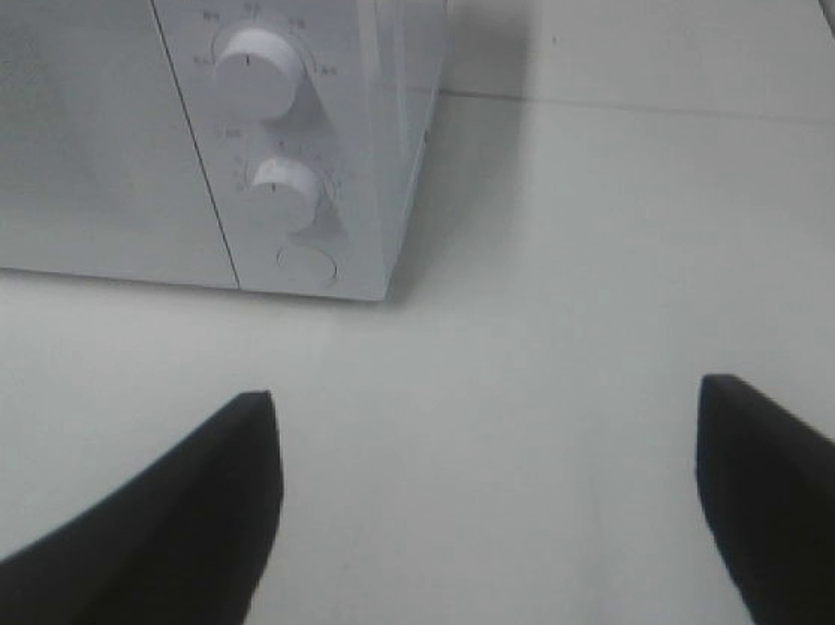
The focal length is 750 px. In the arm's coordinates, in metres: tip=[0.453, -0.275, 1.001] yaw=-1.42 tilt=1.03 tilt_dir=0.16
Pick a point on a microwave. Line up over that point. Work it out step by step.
Microwave: at (220, 72)
Where the gripper would land: below the image
Gap right in the image: about -0.112 m
Gap up in the image: about 0.216 m
Image right, in the arm's axes = (cos(yaw), sin(yaw)) = (cos(-1.42), sin(-1.42)) = (0.150, -0.989)
Image up, in the arm's axes = (-sin(yaw), cos(yaw)) = (0.989, 0.150)
Move = gap right * image right + gap up * image up = -0.112 * (0.150, -0.989) + 0.216 * (0.989, 0.150) = (0.197, 0.143) m
Target = tip + move = (0.453, -0.275) + (0.197, 0.143) = (0.650, -0.132) m
Distance to move = sqrt(0.197^2 + 0.143^2) = 0.243 m
Lined up to begin with (within 0.02 m)? 0.243 >= 0.02, so no
